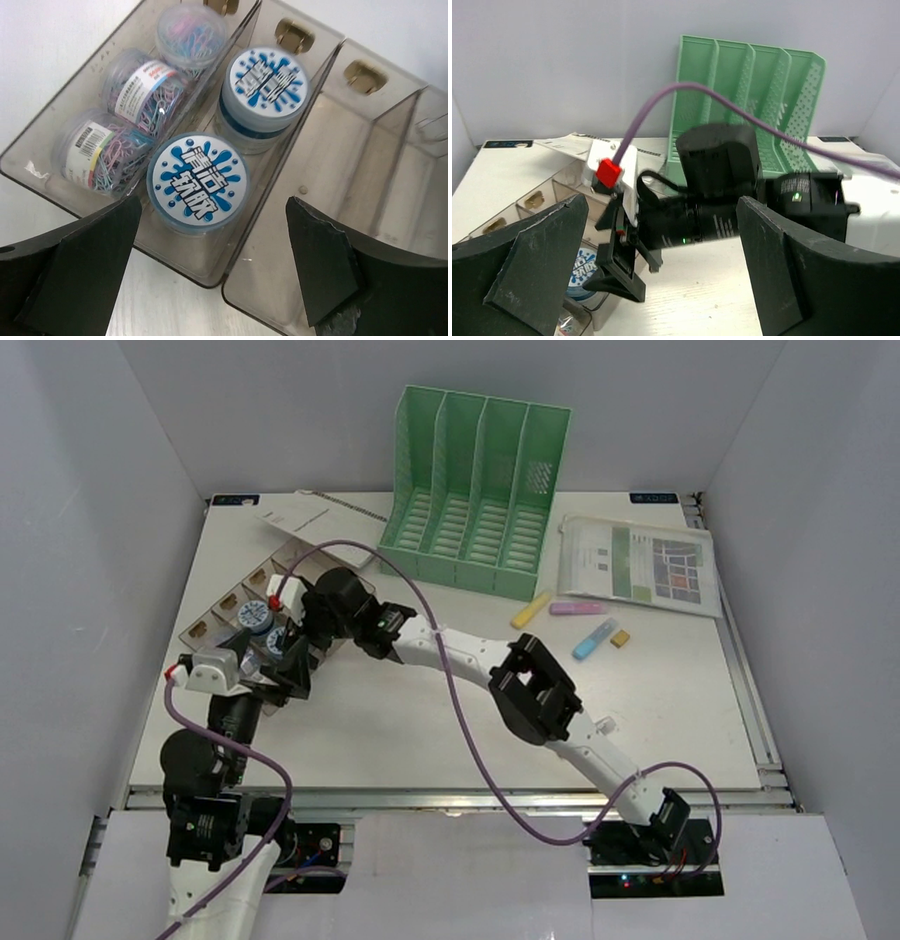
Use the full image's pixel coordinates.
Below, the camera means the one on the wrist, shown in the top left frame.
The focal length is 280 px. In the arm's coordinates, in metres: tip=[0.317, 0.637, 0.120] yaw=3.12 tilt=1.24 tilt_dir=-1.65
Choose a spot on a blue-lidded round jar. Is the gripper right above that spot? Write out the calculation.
Blue-lidded round jar: at (197, 184)
Going straight down, the gripper lands at: (209, 209)
Offset right in the image ≈ -0.007 m
Offset up in the image ≈ 0.016 m
Image right, in the arm's axes = (cos(yaw), sin(yaw)) = (cos(3.12), sin(3.12)) = (-1.000, 0.022)
Image up, in the arm's axes = (-sin(yaw), cos(yaw)) = (-0.022, -1.000)
Move = offset right · image right + offset up · image up = -0.007 · (-1.000, 0.022) + 0.016 · (-0.022, -1.000) = (0.007, -0.016) m
Goal = tip + move = (0.317, 0.637) + (0.007, -0.016) = (0.324, 0.621) m
Length of the move = √(0.007² + (-0.016)²) = 0.017 m
Lined up (within 0.02 m)? 0.017 < 0.02, so yes
